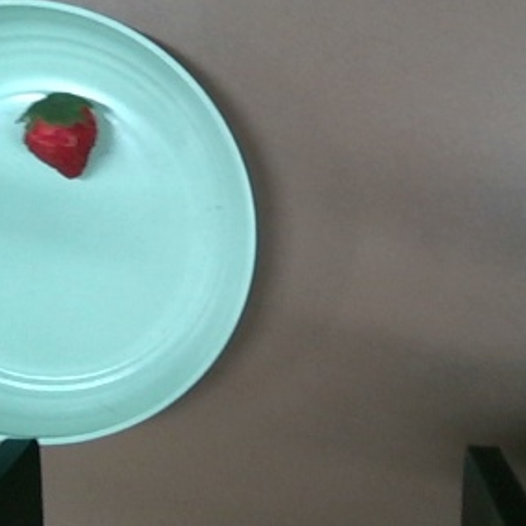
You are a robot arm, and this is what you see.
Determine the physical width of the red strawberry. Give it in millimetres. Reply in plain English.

Close to 31 millimetres.

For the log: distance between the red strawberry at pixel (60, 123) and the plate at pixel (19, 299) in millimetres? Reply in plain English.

The distance is about 92 millimetres.

